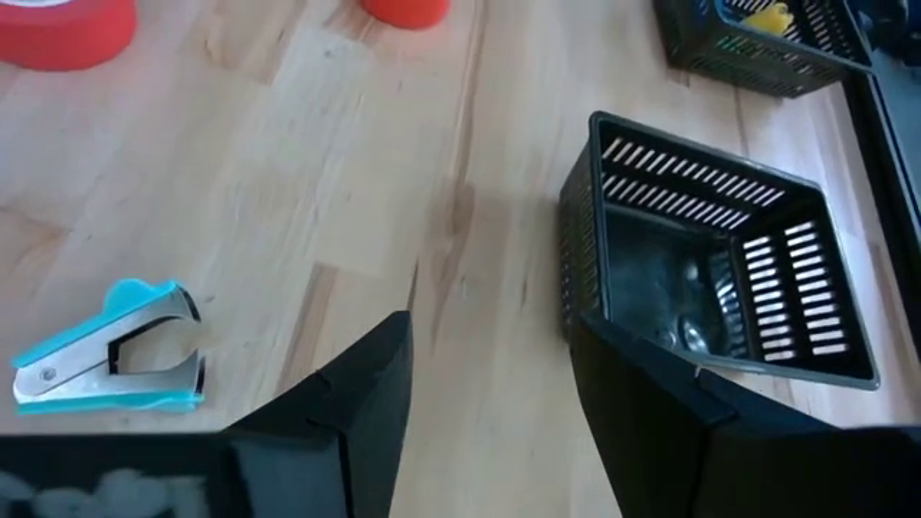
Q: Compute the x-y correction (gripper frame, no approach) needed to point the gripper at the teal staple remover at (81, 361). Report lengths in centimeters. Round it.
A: 13 cm to the left and 3 cm down
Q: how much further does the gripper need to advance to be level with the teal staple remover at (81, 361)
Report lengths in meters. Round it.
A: 0.03 m
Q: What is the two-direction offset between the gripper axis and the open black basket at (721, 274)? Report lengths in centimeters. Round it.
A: 15 cm to the right and 5 cm down
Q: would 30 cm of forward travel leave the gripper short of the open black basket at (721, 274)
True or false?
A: false
